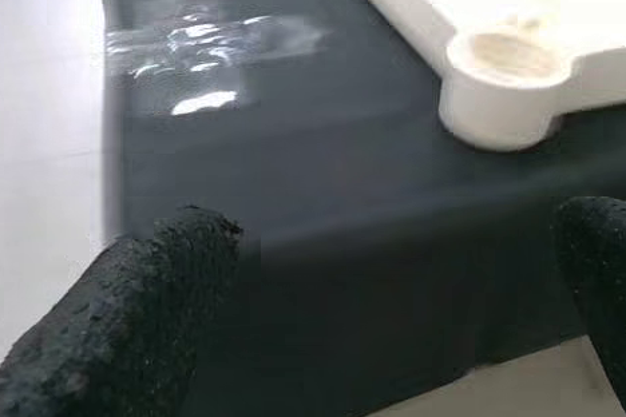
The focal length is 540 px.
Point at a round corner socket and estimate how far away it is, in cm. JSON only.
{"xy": [504, 78], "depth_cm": 24.9}
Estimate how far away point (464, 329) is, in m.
0.256
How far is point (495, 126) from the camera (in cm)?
26.0
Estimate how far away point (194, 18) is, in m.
0.373
